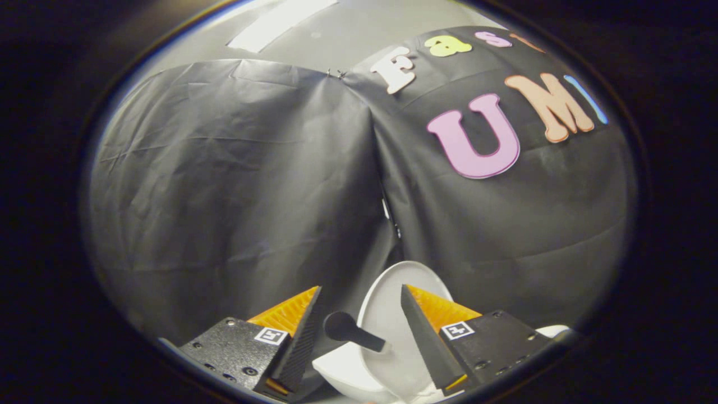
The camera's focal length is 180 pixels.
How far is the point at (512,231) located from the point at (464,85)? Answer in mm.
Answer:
616 millimetres.
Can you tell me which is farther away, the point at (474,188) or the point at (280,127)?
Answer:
The point at (280,127).
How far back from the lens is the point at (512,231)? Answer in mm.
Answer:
396 millimetres.
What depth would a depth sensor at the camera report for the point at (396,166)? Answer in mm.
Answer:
698 millimetres.
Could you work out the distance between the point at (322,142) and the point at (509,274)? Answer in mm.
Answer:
853 millimetres.
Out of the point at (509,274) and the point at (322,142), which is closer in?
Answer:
The point at (509,274).
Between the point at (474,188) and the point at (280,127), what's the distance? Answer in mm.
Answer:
740 millimetres.
